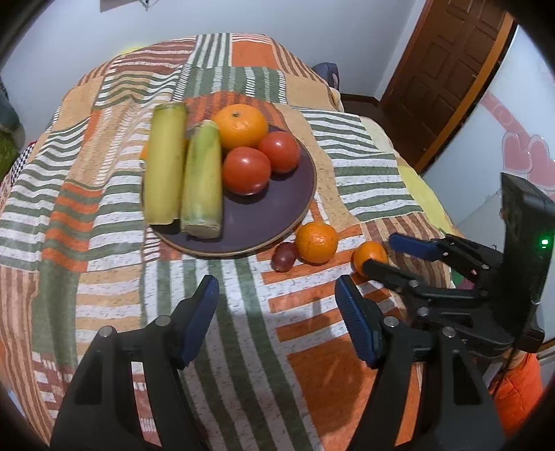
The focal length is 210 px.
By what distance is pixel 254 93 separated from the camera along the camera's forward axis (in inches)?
13.16

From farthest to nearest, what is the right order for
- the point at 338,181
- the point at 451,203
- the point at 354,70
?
1. the point at 354,70
2. the point at 451,203
3. the point at 338,181

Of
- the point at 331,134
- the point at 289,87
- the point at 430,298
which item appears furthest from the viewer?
the point at 289,87

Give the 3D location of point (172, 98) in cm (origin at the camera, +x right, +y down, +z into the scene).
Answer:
(-17.5, -20.8, 27.9)

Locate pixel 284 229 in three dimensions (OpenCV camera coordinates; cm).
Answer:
(0.5, 0.5, 18.5)

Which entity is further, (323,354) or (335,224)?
(335,224)

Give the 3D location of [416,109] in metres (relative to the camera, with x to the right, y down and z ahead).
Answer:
(1.234, -1.018, 1.407)

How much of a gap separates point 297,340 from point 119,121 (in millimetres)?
384

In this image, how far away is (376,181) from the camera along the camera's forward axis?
26.9 centimetres

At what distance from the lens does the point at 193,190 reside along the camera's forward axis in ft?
0.53

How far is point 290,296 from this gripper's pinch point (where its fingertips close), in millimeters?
40

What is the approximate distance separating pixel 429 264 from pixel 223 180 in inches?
9.90

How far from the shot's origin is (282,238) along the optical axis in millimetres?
197

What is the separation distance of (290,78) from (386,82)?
74.26 inches

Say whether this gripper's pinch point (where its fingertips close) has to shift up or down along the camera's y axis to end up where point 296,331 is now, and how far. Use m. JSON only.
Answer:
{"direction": "down", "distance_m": 0.048}

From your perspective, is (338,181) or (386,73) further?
(386,73)

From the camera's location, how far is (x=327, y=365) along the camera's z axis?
0.13 m

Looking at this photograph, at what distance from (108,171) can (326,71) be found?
139.1 cm

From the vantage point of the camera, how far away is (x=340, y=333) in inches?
5.92

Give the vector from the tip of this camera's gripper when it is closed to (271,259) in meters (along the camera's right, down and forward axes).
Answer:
(-0.005, -0.006, 0.043)

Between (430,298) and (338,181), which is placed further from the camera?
(338,181)

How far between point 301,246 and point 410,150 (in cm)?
189.0

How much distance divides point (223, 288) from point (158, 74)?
437mm

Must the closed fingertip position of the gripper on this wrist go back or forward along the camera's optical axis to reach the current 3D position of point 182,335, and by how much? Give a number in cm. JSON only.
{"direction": "back", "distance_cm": 6.3}

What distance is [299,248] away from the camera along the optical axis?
17.5cm

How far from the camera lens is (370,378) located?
0.12 meters

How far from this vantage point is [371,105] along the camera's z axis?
1.80 meters
